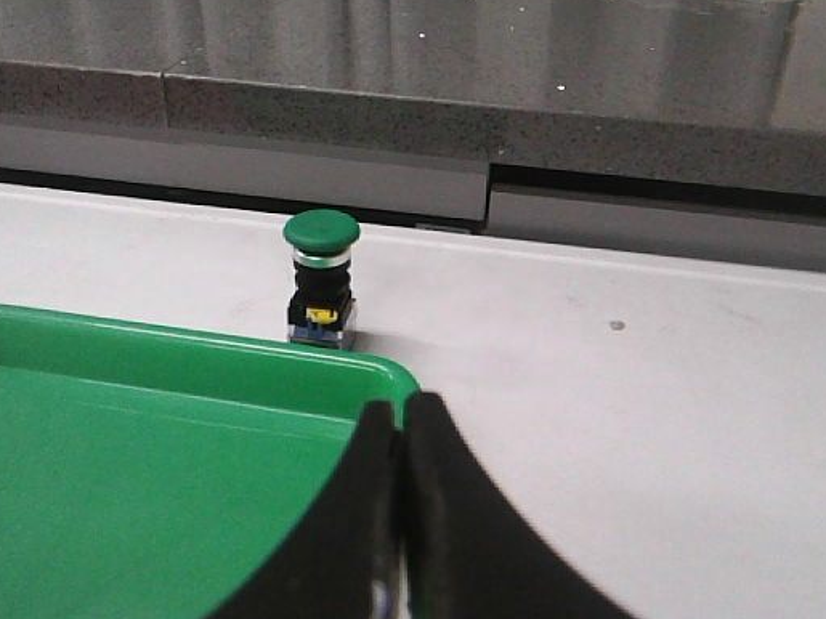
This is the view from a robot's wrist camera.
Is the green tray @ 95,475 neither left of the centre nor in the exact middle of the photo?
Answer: no
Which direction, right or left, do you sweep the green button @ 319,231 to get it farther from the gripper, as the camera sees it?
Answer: left
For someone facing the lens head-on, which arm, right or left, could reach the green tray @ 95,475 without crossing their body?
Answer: right
